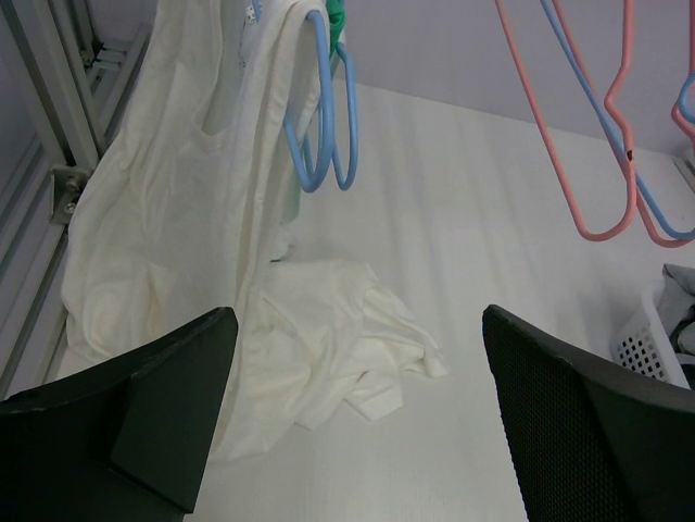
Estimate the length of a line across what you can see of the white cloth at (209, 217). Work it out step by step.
Actual span ≈ 38.6 cm
Endpoints: (152, 38), (280, 435)
Apparent span = √((280 − 152)² + (435 − 38)²) = 417 px
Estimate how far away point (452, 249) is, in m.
0.578
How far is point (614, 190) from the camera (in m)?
0.757
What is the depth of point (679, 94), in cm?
76.1
